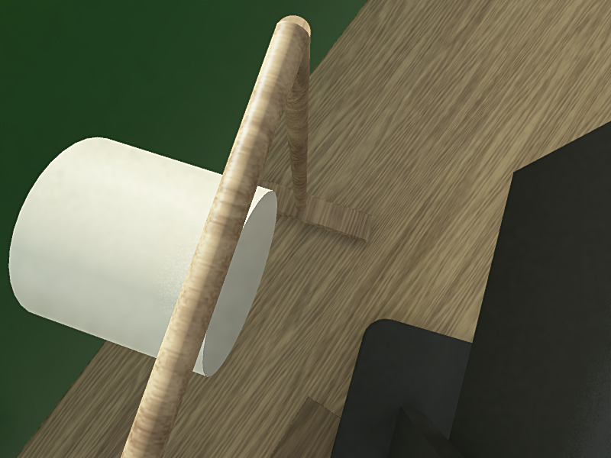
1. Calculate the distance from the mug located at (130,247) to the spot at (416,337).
around 37.4 centimetres
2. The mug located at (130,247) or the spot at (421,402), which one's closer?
the mug located at (130,247)
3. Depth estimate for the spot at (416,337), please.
around 48.3 centimetres
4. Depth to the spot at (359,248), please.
around 50.5 centimetres
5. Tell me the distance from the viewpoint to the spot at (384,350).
around 48.1 centimetres
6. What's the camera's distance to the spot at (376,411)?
around 47.4 centimetres
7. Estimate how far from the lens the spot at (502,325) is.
around 35.6 centimetres
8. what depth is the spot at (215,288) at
around 13.9 centimetres
